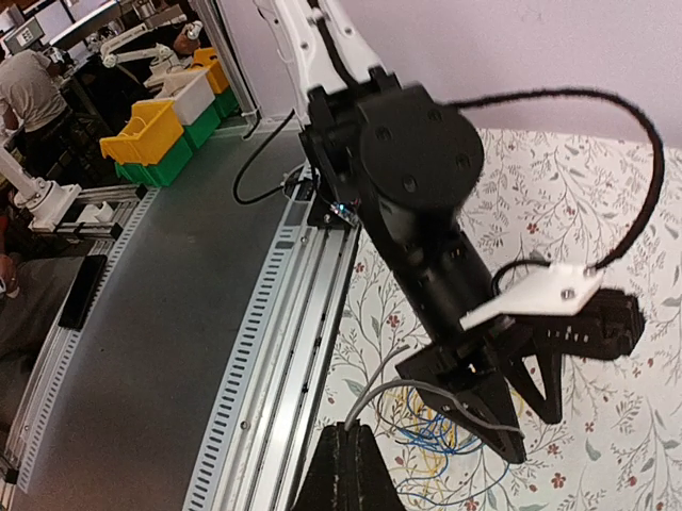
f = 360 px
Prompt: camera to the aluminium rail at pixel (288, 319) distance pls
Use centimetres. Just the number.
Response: 46.7

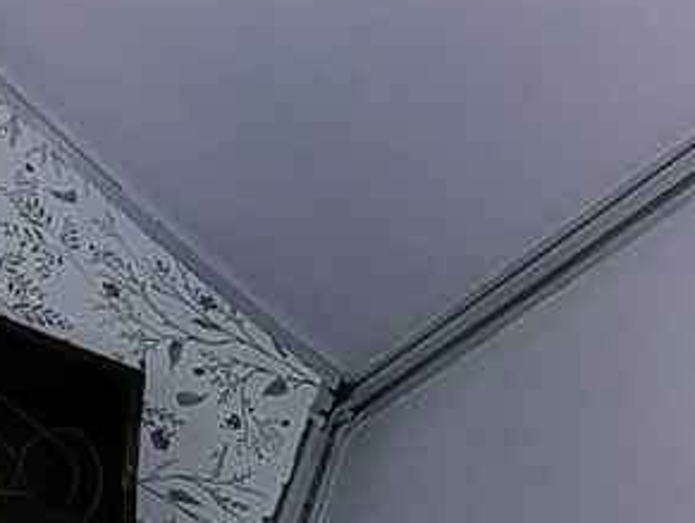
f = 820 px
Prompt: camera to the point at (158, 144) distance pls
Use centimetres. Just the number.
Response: 68.1

